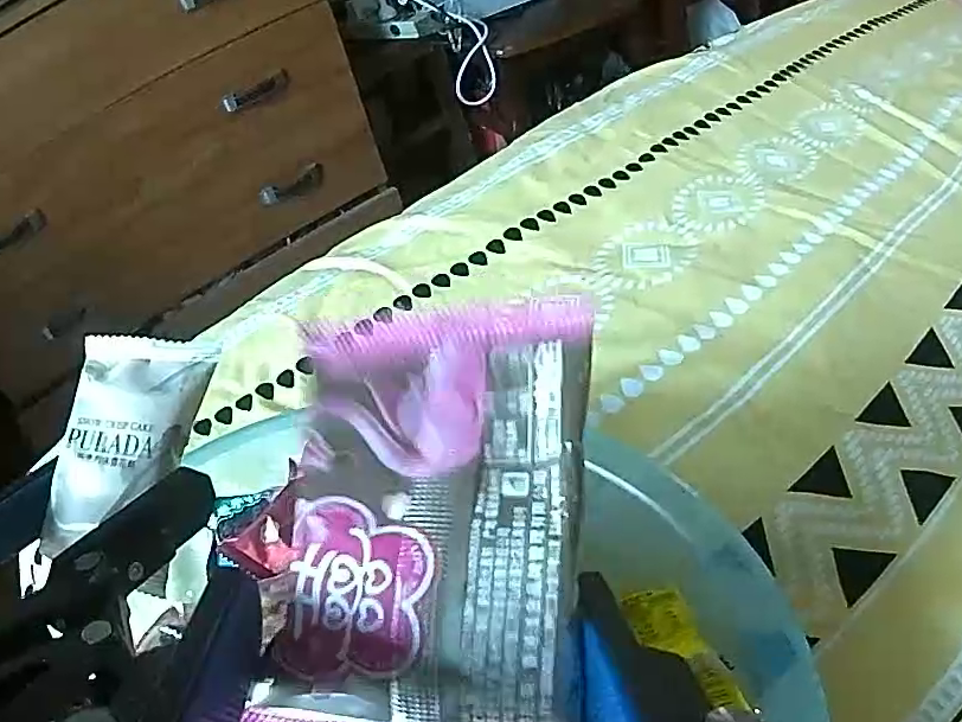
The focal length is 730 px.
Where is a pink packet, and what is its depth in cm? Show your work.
Location: (421, 653)
Edges: (291, 540), (575, 544)
Size in pixels = sqrt((575 - 291)^2 + (544 - 540)^2) = 284 px
True size ≈ 4.5 cm
Depth = focal length * true size / size in pixels = 730 * 4.5 / 284 = 11.6 cm
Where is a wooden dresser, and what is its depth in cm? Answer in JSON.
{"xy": [145, 140], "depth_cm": 97.3}
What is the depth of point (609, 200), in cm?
58.2
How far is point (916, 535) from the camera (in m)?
0.339
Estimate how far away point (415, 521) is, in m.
0.110
